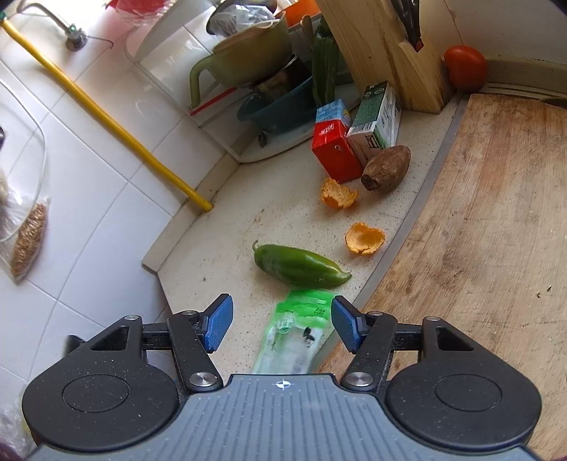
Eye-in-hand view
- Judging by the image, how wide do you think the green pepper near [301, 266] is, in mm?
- Close to 40 millimetres.
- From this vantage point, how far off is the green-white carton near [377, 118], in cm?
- About 27.7 centimetres.
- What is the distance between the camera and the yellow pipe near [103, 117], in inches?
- About 15.2 inches.
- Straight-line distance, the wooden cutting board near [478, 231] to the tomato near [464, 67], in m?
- About 0.247 metres, straight-line.
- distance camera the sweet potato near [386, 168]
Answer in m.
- About 0.253 metres.
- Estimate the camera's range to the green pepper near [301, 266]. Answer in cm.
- Depth: 26.3 centimetres.
